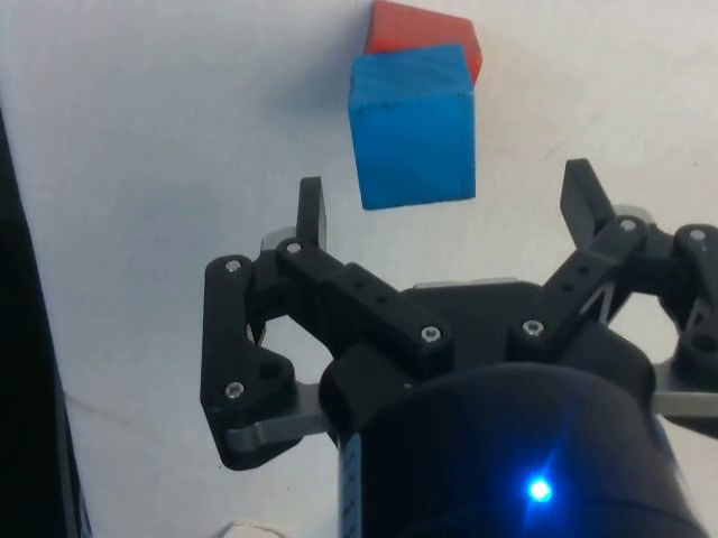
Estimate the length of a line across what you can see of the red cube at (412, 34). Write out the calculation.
Actual size ≈ 5.2 cm
Edges: (370, 23), (482, 54)
Size in pixels = √((482 - 370)² + (54 - 23)²) = 116 px
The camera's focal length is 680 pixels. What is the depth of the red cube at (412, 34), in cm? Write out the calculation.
Depth = focal length × actual size / size in pixels = 680 × 5.2 / 116 = 30.5 cm
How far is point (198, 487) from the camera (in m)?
0.610
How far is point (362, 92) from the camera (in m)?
0.253
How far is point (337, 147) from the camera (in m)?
0.388
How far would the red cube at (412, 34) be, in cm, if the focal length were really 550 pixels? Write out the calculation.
Depth = focal length × actual size / size in pixels = 550 × 5.2 / 116 = 24.7 cm
